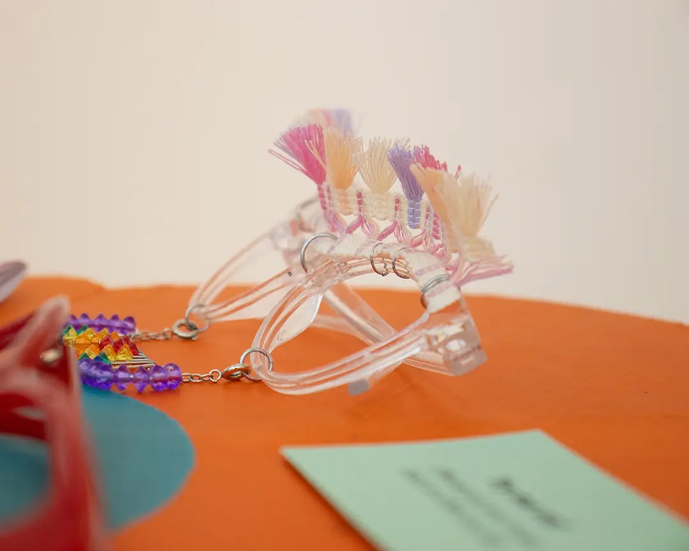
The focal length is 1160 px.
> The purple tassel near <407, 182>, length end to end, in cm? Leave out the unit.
3.8
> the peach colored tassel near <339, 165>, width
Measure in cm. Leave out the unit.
1.5
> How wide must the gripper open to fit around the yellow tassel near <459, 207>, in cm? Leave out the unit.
2.4
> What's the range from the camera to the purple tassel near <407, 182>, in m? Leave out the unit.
0.515
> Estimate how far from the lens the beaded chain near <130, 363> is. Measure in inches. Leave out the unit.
20.6
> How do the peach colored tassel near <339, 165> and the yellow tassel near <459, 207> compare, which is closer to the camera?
yellow tassel
